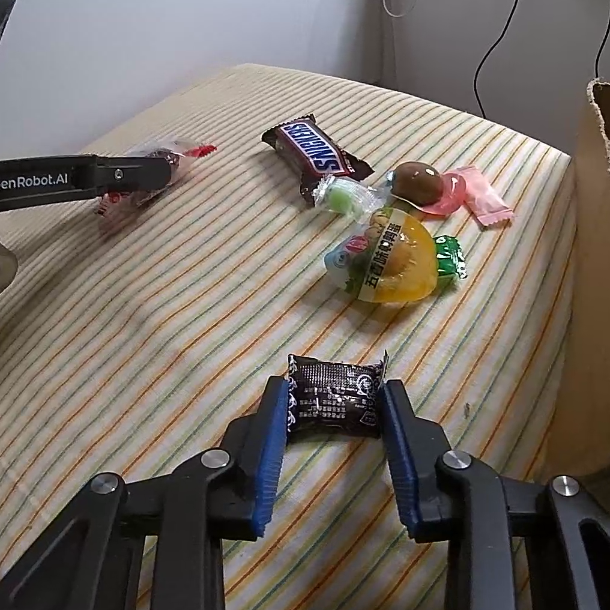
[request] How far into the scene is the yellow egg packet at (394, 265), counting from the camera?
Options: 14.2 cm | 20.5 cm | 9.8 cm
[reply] 14.2 cm
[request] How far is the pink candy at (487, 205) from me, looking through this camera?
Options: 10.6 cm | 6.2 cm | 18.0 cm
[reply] 18.0 cm
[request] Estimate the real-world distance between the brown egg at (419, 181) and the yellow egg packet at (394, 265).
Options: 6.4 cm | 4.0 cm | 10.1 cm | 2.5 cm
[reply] 6.4 cm
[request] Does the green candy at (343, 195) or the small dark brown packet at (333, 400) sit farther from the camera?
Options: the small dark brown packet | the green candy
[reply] the green candy
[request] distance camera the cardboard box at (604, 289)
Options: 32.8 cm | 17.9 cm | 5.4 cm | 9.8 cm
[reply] 9.8 cm
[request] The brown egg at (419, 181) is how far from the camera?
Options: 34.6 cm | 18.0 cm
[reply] 18.0 cm
